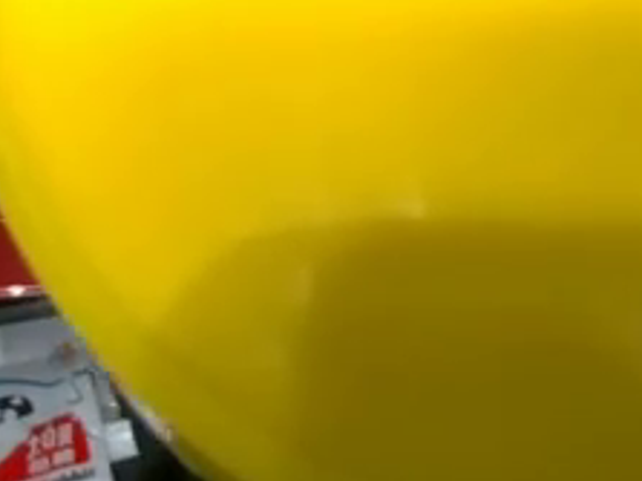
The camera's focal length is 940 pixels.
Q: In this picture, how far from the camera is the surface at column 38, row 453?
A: 752 millimeters.
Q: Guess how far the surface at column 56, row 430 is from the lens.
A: 763 millimeters.
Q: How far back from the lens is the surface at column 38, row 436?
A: 759 millimeters.
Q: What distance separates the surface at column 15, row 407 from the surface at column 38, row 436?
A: 33 millimeters.
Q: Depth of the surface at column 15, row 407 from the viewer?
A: 772 millimeters.
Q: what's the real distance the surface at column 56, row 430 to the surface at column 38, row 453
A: 22 millimeters.
